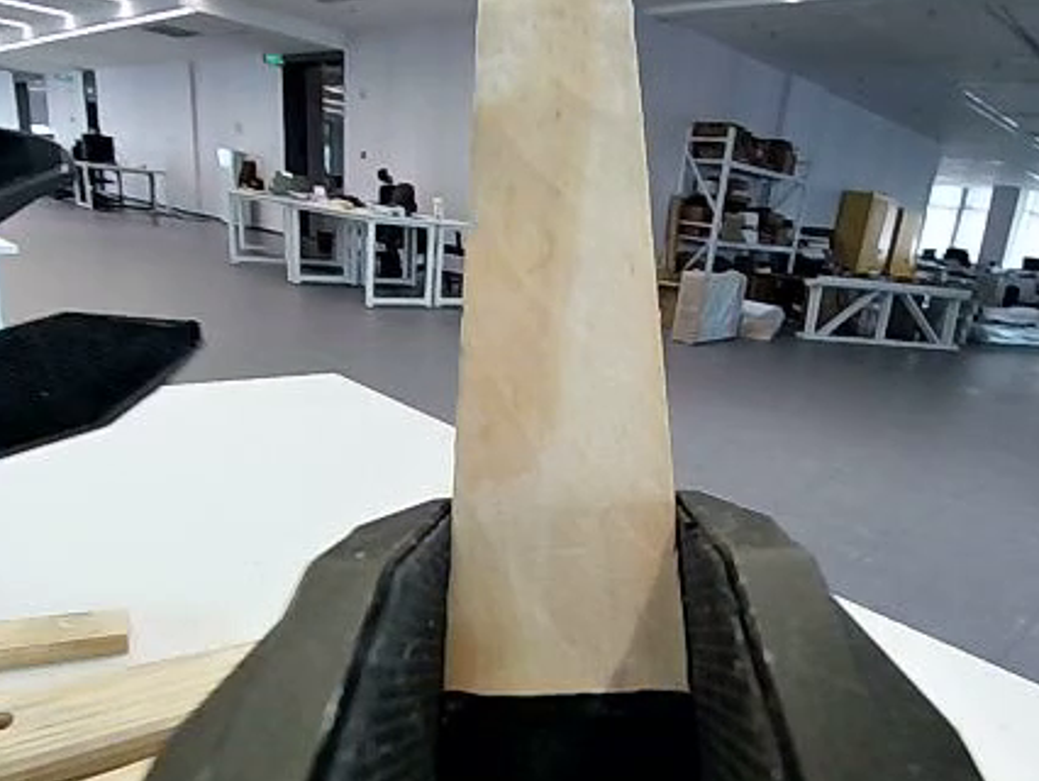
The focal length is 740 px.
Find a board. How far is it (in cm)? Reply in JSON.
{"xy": [562, 601], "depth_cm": 9.0}
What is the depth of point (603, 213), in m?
0.11
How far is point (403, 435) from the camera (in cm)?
69.4
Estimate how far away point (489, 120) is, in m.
0.11
